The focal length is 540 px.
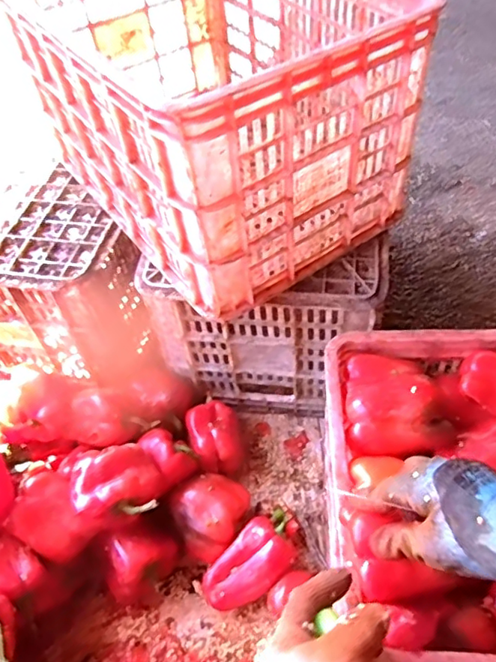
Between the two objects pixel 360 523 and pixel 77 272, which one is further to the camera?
pixel 77 272

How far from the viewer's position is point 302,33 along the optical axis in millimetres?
767

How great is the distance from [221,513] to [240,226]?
0.390 meters

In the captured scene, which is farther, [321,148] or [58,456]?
[58,456]

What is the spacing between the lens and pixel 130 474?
28.02 inches

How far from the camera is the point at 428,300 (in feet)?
3.486

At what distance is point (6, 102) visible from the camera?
3.639 feet

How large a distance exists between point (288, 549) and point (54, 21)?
0.829 meters

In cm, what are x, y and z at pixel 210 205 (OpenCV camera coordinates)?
(-3.7, -12.5, 54.1)

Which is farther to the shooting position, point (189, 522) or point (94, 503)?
point (189, 522)

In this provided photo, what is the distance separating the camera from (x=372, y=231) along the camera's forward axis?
0.756 metres

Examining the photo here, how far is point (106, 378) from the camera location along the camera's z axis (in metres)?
0.909

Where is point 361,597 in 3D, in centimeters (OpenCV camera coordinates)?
(9.8, 22.9, 46.0)

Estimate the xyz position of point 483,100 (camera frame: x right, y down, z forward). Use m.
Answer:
(0.735, -0.720, 1.628)

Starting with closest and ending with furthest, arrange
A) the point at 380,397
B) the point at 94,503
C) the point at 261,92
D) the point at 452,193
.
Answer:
the point at 261,92, the point at 380,397, the point at 94,503, the point at 452,193

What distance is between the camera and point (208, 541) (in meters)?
0.738

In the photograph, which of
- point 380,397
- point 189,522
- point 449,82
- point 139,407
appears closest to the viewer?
point 380,397

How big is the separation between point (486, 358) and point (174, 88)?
2.430 feet

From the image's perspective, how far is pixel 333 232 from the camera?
713mm

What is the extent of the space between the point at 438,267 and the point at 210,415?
60.1cm

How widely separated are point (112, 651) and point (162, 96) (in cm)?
88.6

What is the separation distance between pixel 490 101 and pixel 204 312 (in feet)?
4.664

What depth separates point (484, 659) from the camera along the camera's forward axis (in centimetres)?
42.4
